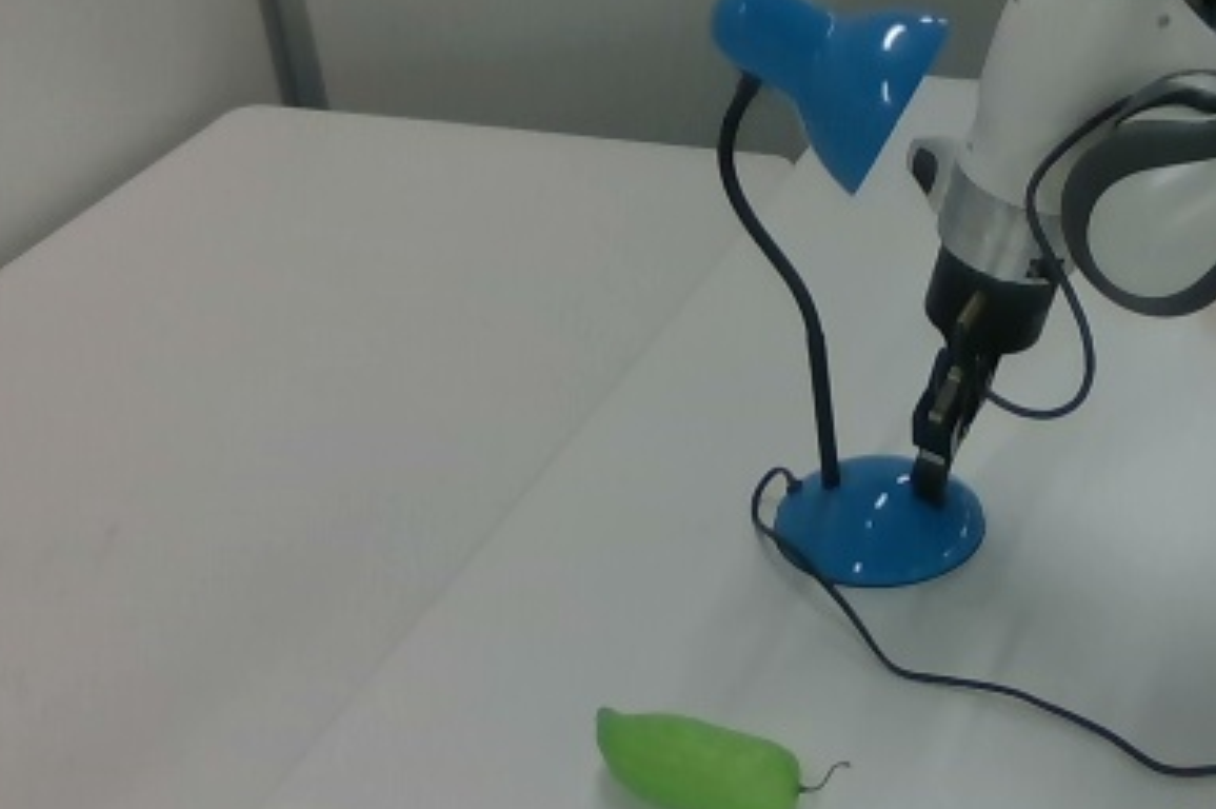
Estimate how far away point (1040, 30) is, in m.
1.008
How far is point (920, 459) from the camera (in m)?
1.219
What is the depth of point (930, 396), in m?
1.186
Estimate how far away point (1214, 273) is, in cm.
96.1
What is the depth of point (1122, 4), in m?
0.994
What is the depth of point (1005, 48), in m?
1.028
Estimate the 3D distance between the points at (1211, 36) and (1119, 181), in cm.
13.0
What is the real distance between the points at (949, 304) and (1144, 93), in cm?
17.1
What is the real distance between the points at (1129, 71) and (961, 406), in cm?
23.6
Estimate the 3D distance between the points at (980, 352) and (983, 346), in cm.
0.5
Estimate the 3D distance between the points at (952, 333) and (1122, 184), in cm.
20.4
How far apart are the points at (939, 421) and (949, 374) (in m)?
0.030
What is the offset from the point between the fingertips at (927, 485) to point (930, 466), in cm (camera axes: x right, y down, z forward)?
0.1, -1.0, -2.6
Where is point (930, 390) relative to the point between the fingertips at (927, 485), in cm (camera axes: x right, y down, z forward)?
0.0, -5.5, -6.3
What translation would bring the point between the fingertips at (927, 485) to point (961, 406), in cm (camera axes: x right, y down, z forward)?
1.9, -4.4, -7.6
